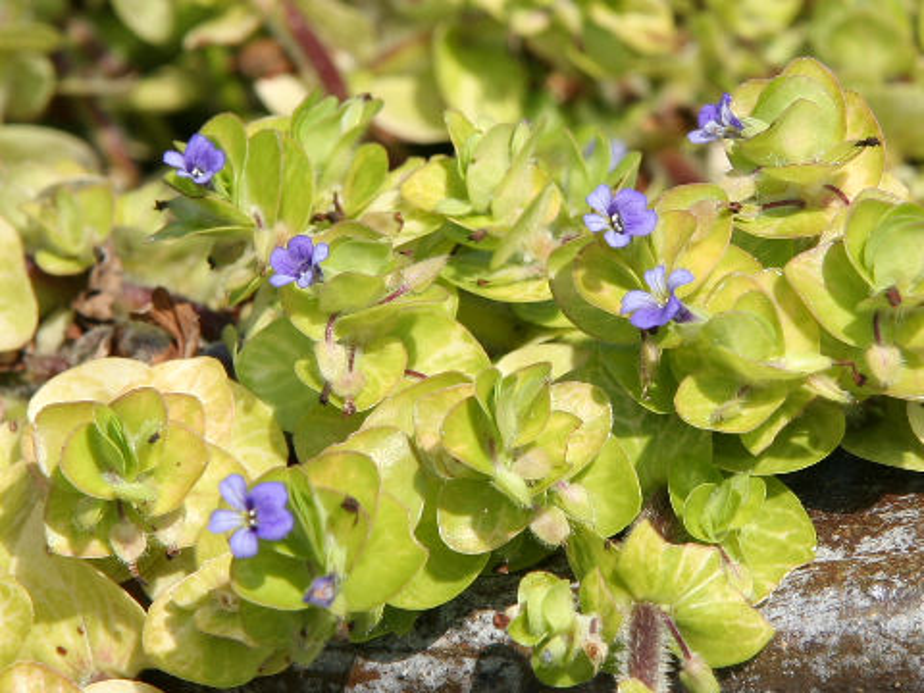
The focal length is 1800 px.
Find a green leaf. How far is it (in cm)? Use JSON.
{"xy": [693, 595], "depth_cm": 22.2}
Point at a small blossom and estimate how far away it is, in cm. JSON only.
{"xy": [253, 514], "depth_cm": 20.7}
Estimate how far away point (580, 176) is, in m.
0.26
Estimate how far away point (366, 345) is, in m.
0.24
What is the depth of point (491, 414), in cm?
21.9
